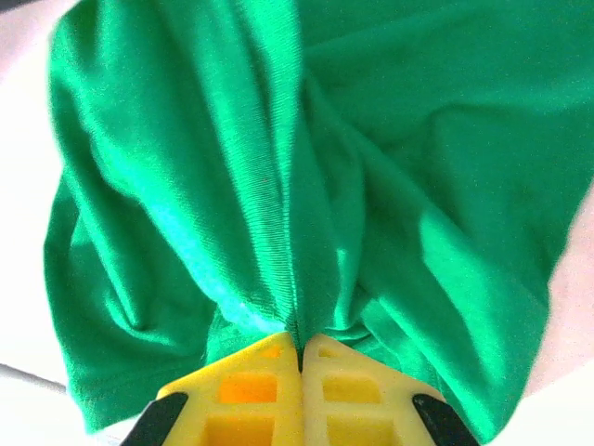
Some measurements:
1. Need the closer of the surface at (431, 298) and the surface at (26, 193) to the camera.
The surface at (431, 298).
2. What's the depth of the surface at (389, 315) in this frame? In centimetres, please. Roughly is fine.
I'd estimate 20 cm.
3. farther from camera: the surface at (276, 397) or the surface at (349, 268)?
My answer is the surface at (349, 268).
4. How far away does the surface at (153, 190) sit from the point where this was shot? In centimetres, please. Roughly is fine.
Depth: 16 cm.
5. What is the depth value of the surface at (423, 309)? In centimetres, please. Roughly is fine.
Approximately 19 cm.
